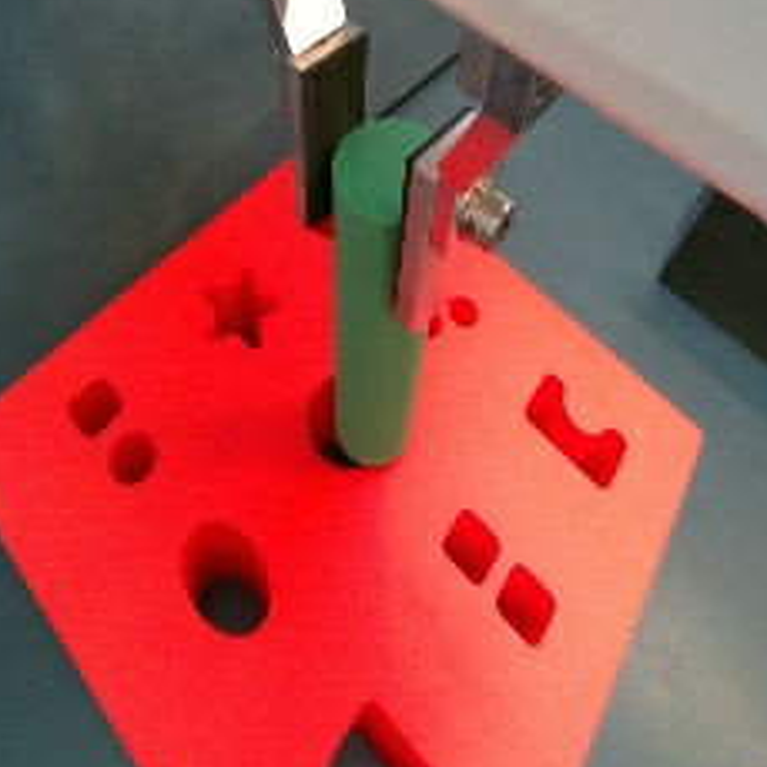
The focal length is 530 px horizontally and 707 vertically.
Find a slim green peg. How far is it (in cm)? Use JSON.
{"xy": [376, 289], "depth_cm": 14.7}
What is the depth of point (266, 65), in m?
0.33
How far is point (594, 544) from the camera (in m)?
0.21
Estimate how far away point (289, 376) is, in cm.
23.2
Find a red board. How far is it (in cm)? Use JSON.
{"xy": [356, 641], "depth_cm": 18.5}
